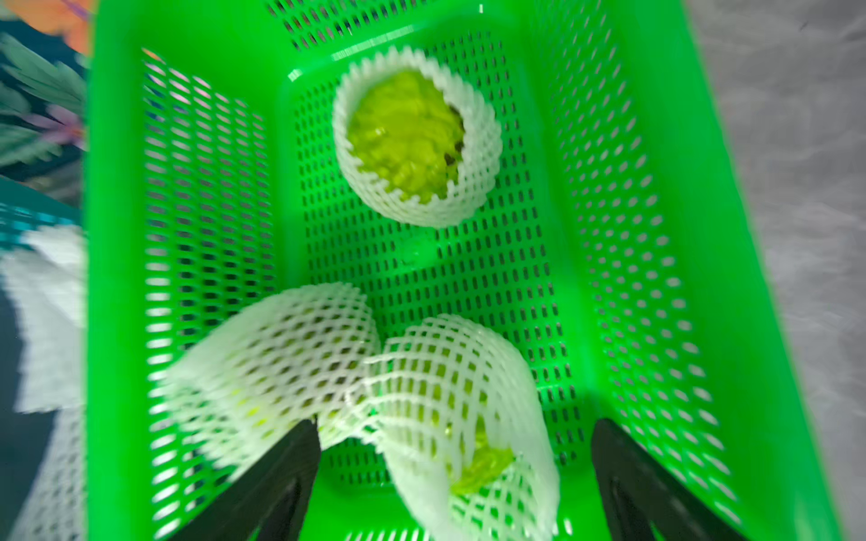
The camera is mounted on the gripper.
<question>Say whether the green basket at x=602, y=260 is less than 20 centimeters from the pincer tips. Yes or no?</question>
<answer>yes</answer>
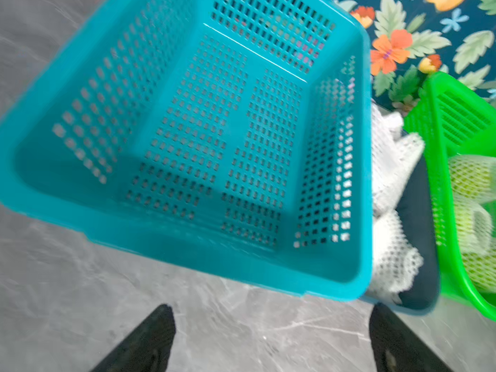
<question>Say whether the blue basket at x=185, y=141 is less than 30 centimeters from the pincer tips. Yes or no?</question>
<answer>yes</answer>
